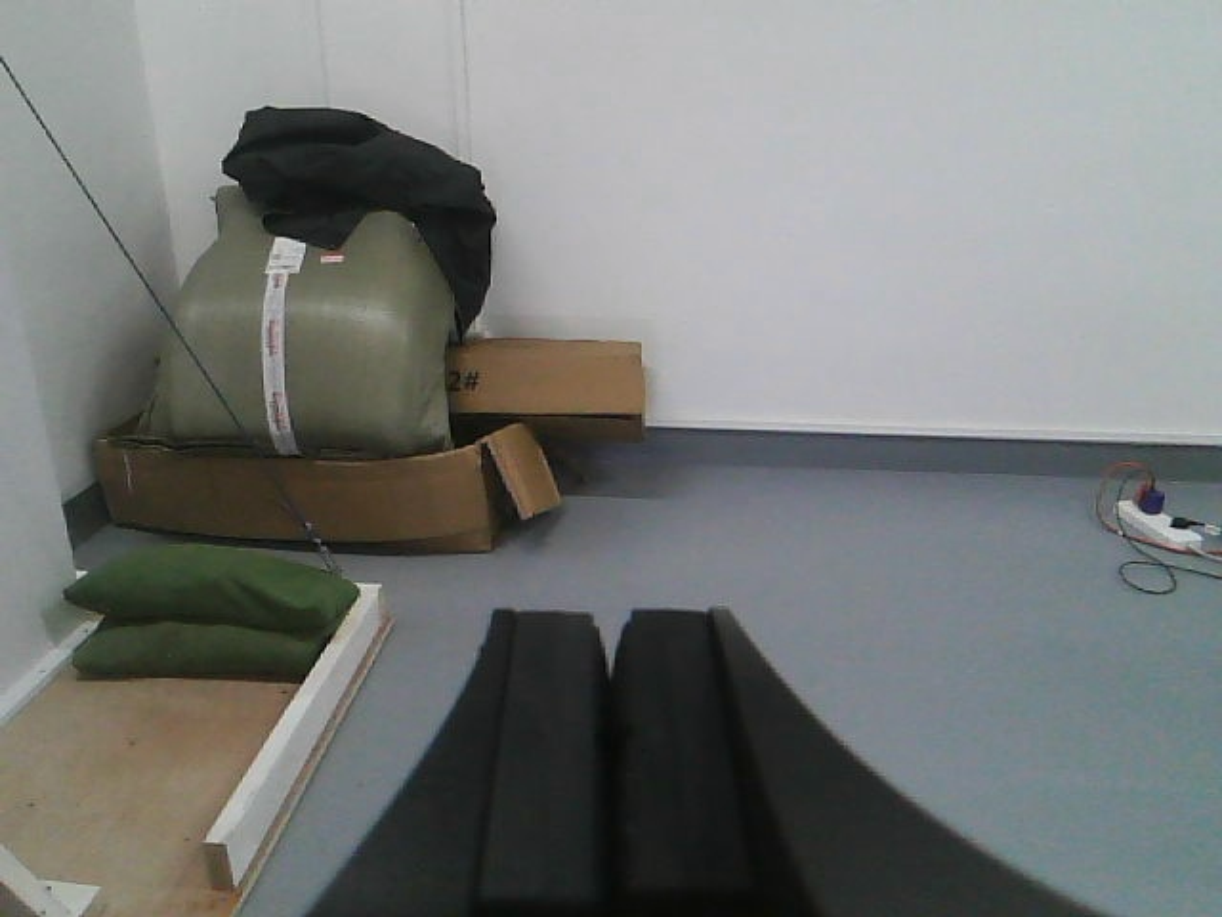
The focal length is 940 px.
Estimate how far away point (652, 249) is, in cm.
232.3
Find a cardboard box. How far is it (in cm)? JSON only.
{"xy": [575, 390], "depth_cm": 215.9}
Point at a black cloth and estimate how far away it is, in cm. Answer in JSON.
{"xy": [325, 167], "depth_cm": 201.0}
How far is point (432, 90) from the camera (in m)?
2.23
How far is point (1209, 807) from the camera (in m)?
1.34
